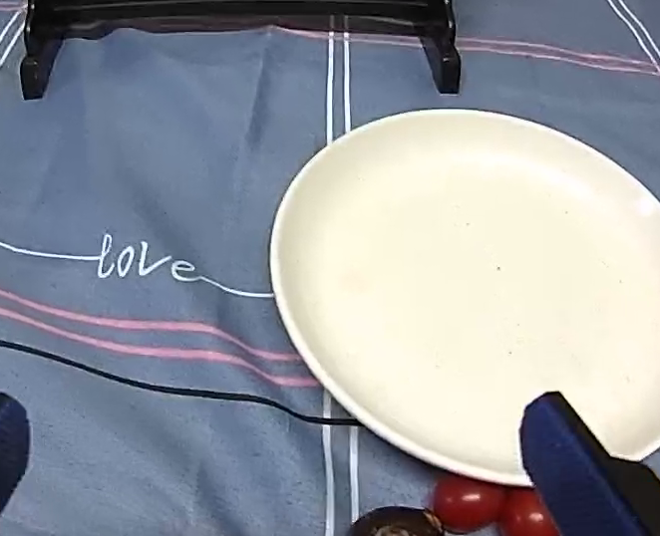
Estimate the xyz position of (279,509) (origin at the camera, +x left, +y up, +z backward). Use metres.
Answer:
(0.021, -0.109, -0.260)

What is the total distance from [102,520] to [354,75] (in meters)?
0.373

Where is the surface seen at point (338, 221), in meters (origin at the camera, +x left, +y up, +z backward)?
(-0.005, 0.026, -0.350)

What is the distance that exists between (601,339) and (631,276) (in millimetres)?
55

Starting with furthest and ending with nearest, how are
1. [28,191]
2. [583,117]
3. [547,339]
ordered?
1. [583,117]
2. [28,191]
3. [547,339]

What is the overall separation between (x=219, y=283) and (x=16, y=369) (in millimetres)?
120

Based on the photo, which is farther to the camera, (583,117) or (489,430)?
(583,117)

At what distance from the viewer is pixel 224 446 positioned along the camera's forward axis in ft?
0.902

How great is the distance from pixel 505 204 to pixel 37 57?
369 millimetres

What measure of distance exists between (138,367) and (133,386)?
11mm

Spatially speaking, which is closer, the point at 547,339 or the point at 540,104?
the point at 547,339

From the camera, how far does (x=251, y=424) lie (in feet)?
0.921

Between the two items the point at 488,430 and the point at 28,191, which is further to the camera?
the point at 28,191

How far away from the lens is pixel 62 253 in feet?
1.103

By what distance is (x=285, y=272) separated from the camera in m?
0.306

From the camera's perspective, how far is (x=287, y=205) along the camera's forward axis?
32.7cm

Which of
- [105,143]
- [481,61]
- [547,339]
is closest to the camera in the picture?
[547,339]

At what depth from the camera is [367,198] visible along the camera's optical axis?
364mm

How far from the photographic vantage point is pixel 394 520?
0.791ft

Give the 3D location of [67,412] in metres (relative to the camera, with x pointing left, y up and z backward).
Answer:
(0.127, -0.073, -0.274)

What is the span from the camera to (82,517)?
245 mm

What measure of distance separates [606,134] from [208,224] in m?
0.310

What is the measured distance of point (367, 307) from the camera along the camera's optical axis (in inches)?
12.79
